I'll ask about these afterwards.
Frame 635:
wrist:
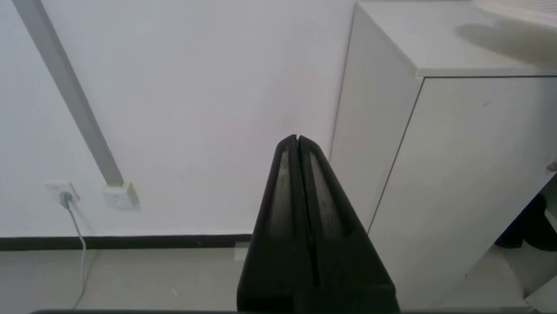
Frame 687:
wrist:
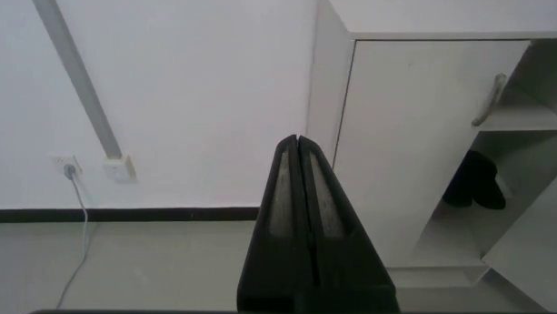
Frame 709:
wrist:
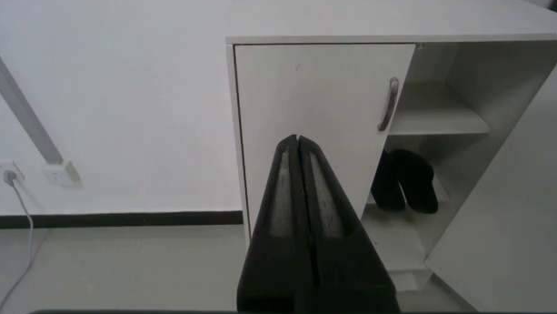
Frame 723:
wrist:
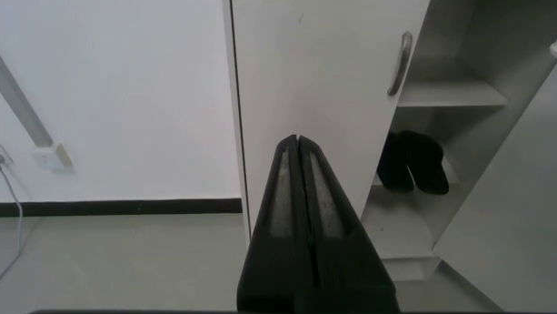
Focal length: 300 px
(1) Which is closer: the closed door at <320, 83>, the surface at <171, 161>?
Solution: the closed door at <320, 83>
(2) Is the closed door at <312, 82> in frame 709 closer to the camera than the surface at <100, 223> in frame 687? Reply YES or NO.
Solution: YES
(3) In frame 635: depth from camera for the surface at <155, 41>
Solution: 617mm
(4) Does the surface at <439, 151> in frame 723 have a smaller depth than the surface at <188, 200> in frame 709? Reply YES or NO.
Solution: YES
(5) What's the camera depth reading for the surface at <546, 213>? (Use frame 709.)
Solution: 600mm
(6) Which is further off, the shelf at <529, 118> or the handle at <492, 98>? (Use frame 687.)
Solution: the shelf
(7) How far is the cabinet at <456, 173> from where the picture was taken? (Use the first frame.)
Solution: 465mm
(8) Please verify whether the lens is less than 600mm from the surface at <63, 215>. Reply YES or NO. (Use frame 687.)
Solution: NO
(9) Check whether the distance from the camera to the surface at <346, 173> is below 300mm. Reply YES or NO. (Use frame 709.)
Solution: NO
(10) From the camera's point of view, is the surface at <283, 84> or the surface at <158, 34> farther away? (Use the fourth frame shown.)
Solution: the surface at <158, 34>
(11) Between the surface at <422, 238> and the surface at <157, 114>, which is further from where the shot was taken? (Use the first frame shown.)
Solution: the surface at <157, 114>
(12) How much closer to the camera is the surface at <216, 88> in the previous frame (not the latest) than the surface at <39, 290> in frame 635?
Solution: 170mm
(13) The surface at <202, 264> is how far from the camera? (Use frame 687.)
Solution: 1080mm
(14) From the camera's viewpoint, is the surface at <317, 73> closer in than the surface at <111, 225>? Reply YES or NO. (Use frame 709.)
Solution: YES
